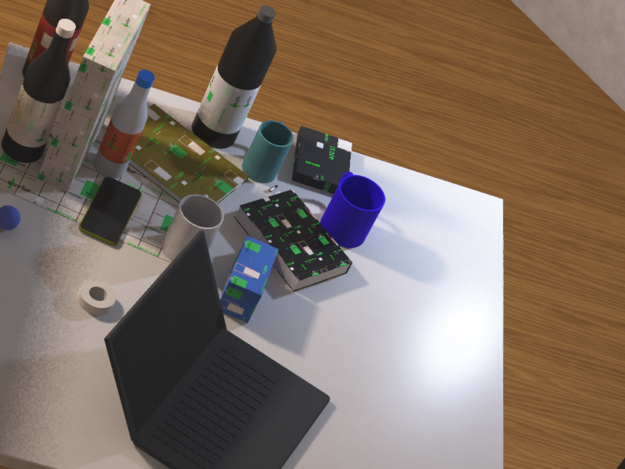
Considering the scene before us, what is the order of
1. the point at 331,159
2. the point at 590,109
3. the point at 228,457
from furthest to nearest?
the point at 590,109, the point at 331,159, the point at 228,457

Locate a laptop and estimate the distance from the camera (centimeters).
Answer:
(203,378), 358.9 centimeters

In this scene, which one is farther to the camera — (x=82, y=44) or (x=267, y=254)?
(x=82, y=44)

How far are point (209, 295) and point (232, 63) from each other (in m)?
0.487

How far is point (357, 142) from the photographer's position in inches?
220.55

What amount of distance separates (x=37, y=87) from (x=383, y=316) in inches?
29.40

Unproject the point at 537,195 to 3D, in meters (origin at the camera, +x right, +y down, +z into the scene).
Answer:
(0.600, -0.105, 5.717)

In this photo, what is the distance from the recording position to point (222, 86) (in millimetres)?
3919

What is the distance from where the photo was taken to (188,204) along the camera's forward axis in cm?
376.4

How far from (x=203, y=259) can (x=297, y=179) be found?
1.569 feet

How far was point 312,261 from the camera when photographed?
3.850 m

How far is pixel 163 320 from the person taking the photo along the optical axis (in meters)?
3.494

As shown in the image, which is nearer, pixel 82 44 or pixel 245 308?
pixel 245 308

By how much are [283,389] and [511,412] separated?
1581mm

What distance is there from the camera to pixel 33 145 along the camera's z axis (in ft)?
12.399

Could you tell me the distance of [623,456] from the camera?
515.4 centimetres

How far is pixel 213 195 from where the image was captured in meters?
3.902

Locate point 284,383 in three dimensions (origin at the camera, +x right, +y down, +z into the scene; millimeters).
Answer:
(-47, 254, 3649)
